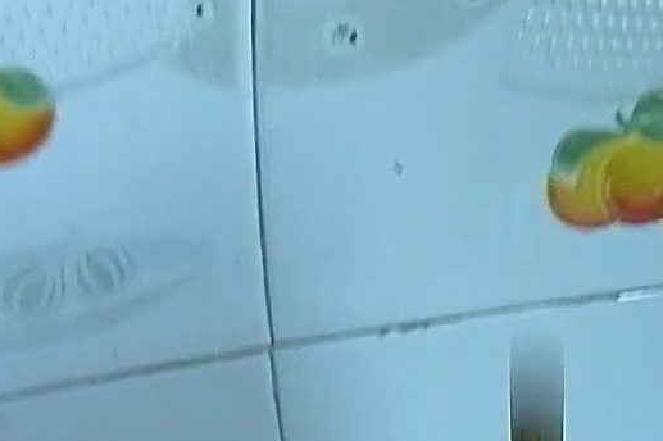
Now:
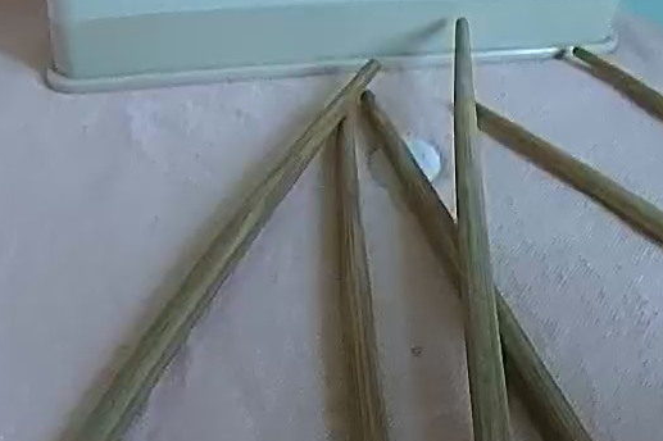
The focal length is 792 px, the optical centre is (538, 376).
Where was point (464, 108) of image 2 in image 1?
out of view
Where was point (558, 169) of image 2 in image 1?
out of view
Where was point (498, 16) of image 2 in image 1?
out of view
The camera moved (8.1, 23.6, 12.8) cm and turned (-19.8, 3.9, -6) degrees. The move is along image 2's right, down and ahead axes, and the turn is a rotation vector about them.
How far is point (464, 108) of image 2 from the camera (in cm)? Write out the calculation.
In image 1: out of view, so can't triangulate
Depth ≈ 20.5 cm
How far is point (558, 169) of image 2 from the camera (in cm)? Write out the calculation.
In image 1: out of view, so can't triangulate
Depth ≈ 20.6 cm
